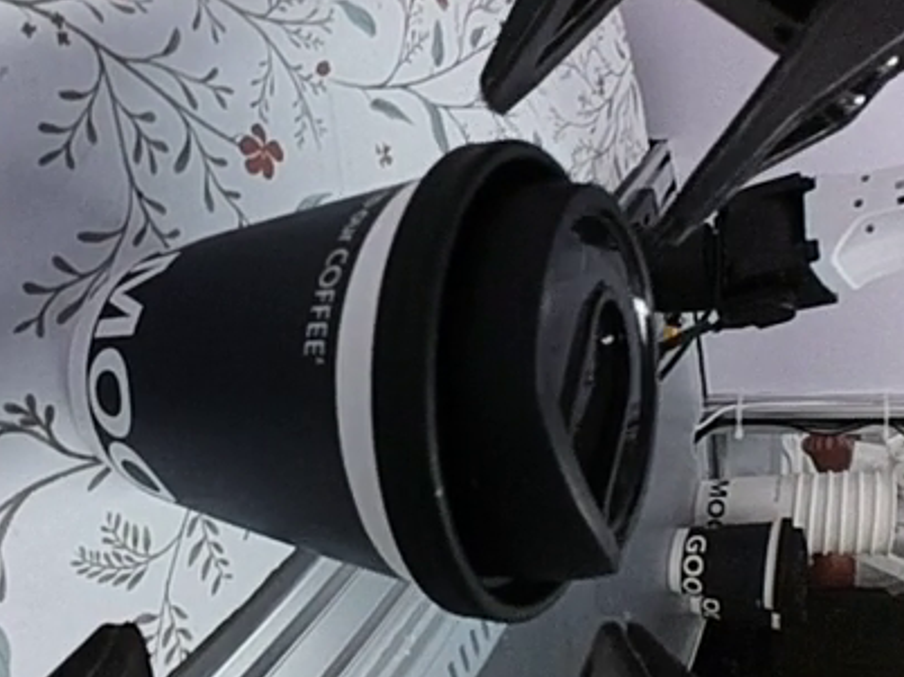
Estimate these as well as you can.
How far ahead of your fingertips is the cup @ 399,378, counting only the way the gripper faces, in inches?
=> 1.0 in.
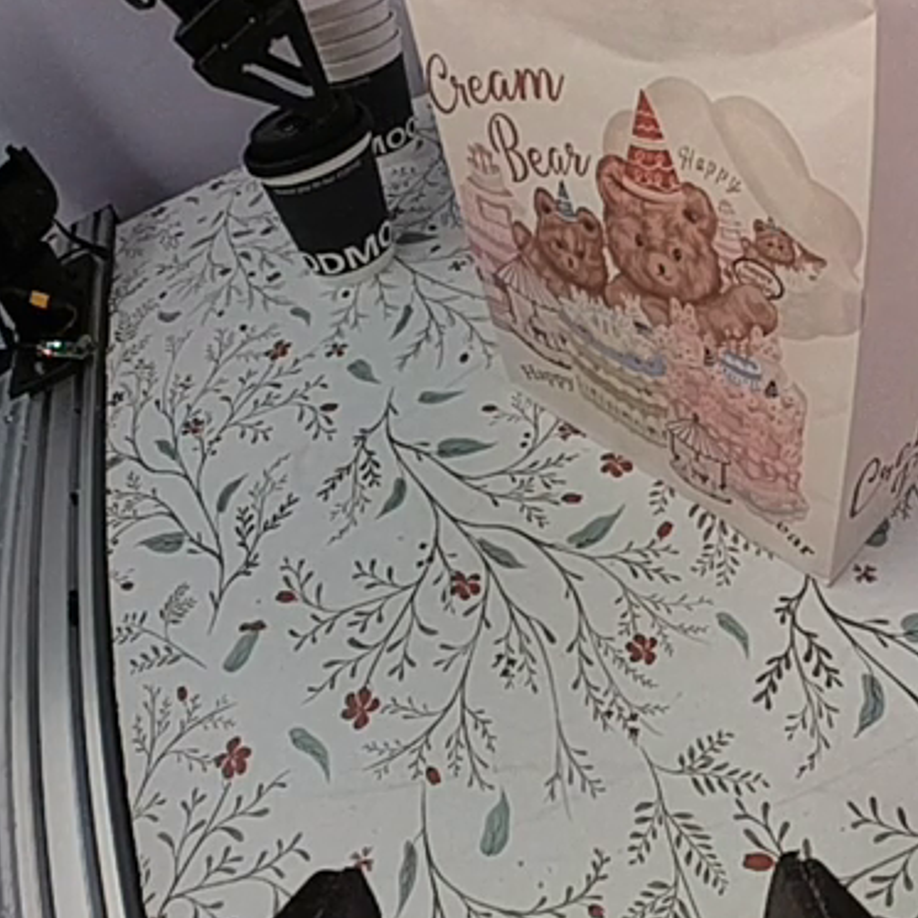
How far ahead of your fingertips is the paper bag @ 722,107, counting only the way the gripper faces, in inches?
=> 7.5 in.
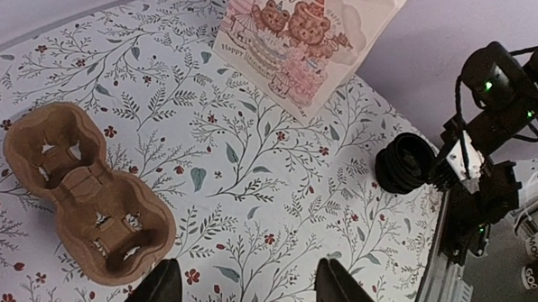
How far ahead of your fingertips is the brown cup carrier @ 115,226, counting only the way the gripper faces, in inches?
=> 5.9 in.
